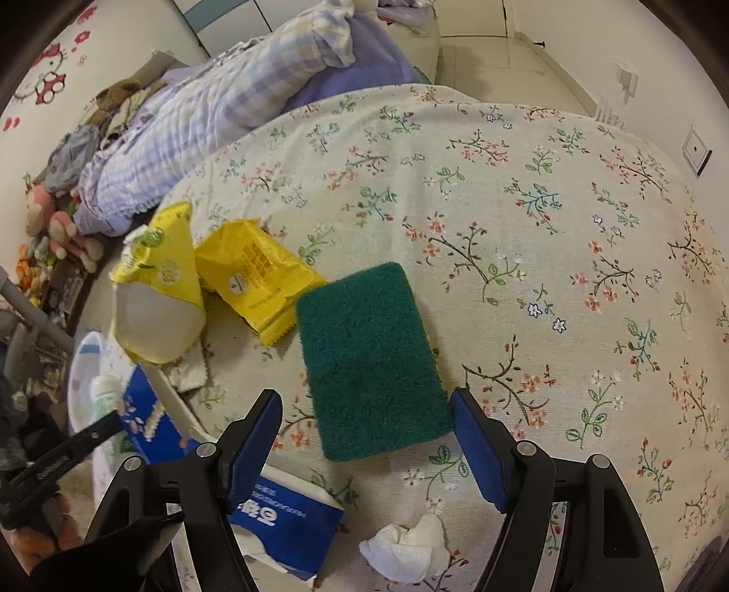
measured depth of the spot at (169, 473) (mm) = 63
depth reading for the spot at (246, 243) (mm) = 194
farther from camera (the spot at (323, 197) vs the spot at (435, 330)) = spot at (323, 197)
camera range to the spot at (195, 196) (mm) = 294
